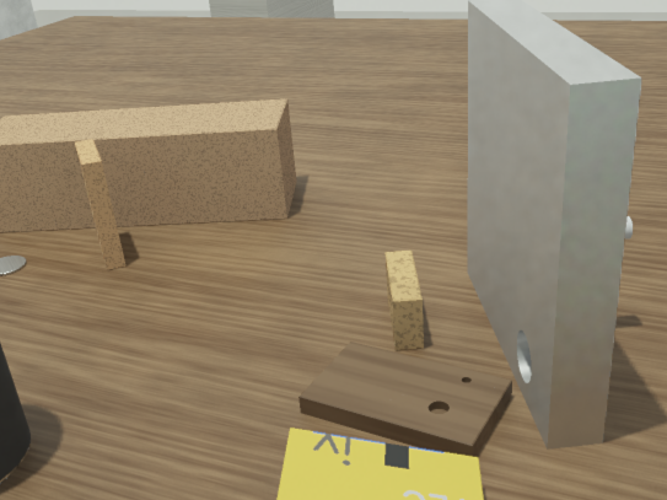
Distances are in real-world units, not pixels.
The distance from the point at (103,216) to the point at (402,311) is 21.0 cm.
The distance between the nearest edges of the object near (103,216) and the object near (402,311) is 17.6 cm.
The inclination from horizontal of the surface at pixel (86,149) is 0 deg.
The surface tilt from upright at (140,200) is 0 deg.
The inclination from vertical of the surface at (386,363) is 90 deg.
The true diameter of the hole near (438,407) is 0.9 cm.
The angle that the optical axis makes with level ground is 26 deg.
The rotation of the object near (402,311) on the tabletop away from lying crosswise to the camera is 89 deg.
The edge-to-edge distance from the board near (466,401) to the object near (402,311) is 1.3 cm.
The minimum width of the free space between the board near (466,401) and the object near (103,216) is 18.6 cm.
